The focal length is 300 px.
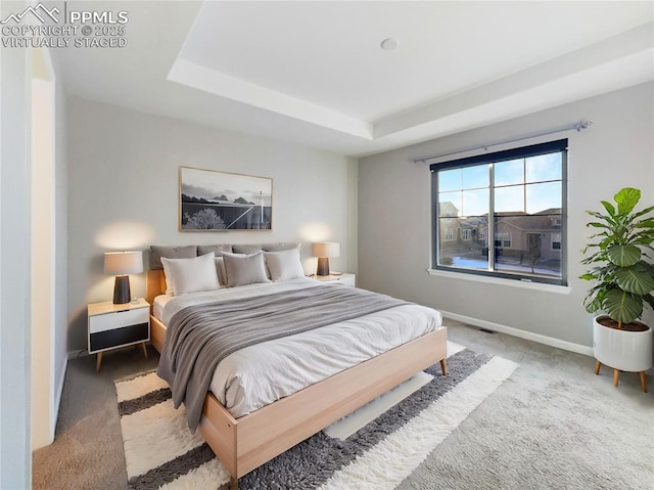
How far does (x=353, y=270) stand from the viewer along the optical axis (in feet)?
17.9

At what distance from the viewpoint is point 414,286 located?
4.60 meters

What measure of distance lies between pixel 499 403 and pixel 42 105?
3.62 metres

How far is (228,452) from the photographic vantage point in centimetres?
147

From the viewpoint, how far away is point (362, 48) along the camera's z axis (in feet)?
8.15

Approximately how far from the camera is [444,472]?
1.63m

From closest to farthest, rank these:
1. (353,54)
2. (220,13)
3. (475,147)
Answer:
(220,13), (353,54), (475,147)

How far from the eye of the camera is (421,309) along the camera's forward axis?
2.58 metres

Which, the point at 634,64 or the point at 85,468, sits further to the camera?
the point at 634,64

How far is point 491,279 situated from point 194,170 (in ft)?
12.6

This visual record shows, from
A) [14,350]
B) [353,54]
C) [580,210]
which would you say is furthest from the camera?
[580,210]

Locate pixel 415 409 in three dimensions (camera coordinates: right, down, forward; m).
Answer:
(0.62, 1.15, 2.13)

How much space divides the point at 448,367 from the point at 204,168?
11.2 ft

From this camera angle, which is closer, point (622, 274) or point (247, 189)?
point (622, 274)

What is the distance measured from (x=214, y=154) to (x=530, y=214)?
3.82 meters

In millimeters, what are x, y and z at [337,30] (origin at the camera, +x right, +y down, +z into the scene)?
(80, -1593, 2256)

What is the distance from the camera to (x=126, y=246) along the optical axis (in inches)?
127

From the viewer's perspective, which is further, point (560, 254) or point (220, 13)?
point (560, 254)

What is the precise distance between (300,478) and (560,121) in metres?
3.90

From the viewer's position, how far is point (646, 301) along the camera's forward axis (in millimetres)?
2447

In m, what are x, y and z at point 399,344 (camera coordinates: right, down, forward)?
(0.54, 0.74, 2.27)

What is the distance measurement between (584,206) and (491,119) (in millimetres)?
1341

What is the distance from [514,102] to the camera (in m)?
3.06
